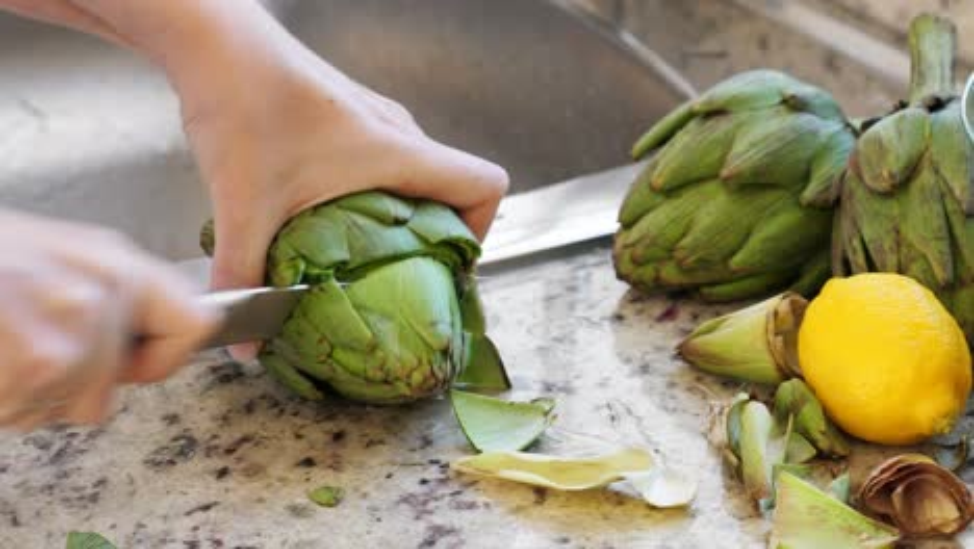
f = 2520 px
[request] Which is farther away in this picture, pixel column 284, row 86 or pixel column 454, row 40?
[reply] Pixel column 454, row 40.
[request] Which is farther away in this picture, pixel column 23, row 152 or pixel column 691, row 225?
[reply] Pixel column 23, row 152.
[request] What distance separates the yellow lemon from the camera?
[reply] ~0.938 meters.
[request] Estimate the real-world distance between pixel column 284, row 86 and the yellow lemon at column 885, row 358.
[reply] ~0.254 meters.
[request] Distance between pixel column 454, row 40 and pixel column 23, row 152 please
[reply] ~0.240 meters.
